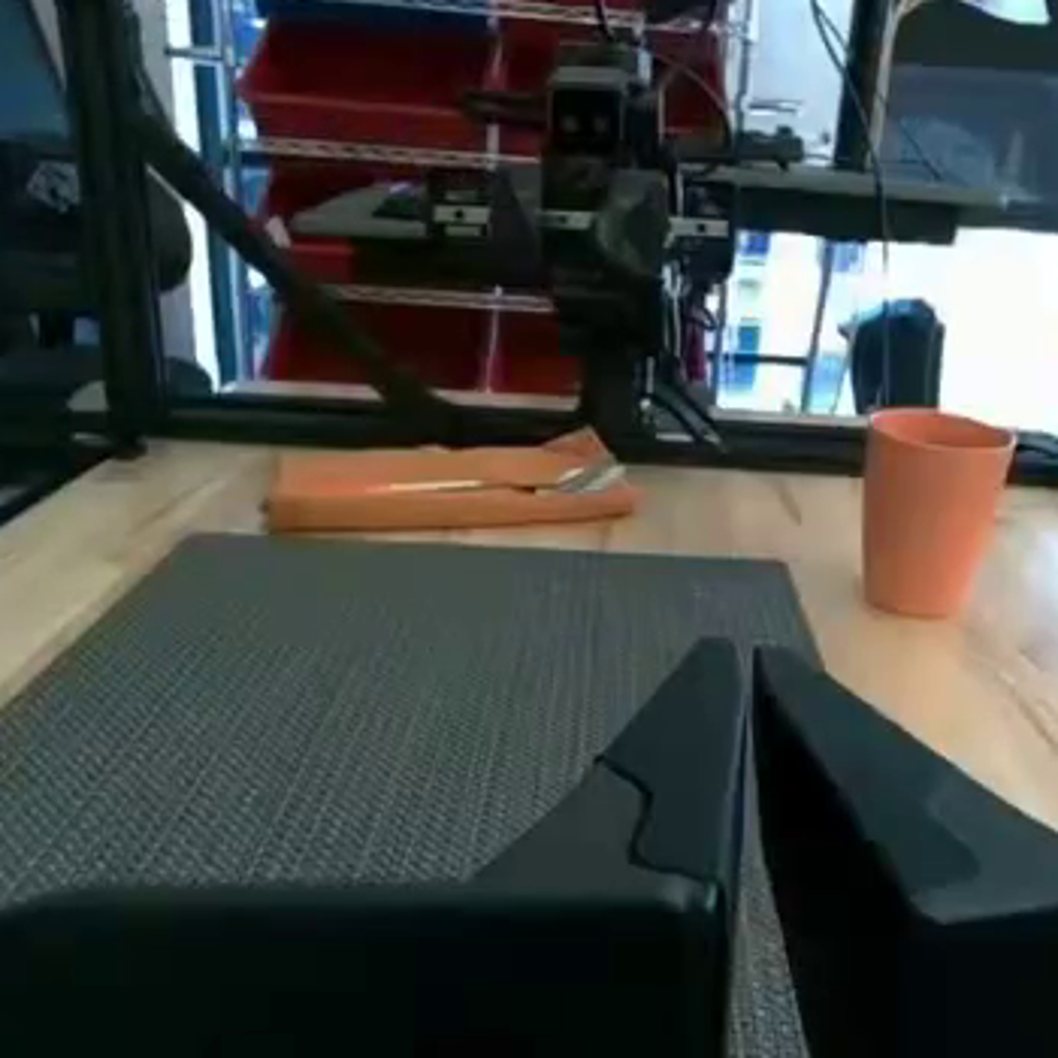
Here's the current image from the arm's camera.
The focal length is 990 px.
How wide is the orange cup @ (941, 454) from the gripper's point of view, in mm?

69 millimetres

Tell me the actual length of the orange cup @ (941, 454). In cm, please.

11.7 centimetres

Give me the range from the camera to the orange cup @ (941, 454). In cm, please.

50.2 centimetres

